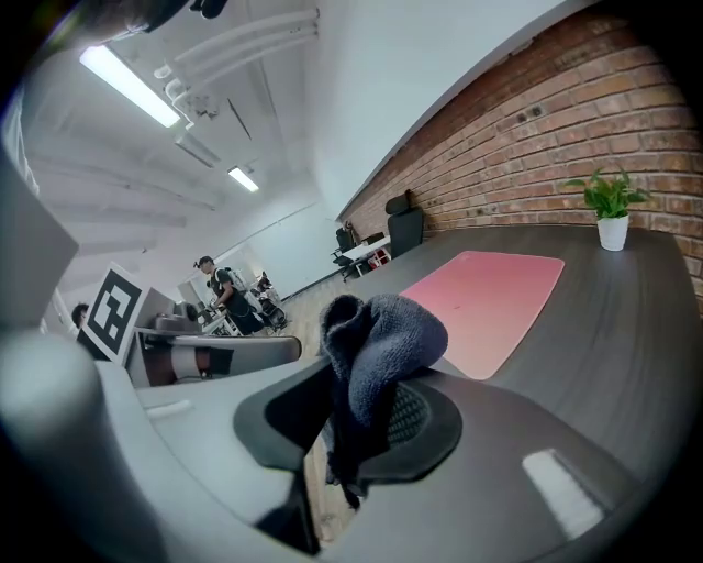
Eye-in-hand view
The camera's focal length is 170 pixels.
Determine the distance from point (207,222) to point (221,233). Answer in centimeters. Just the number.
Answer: 55.9
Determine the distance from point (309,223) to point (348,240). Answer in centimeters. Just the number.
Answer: 125.3
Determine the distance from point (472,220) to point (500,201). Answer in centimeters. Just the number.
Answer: 22.4
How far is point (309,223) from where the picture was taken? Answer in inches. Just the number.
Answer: 170.5
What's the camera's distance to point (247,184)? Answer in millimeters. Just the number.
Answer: 2873
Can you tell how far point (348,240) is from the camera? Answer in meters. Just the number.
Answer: 4.010
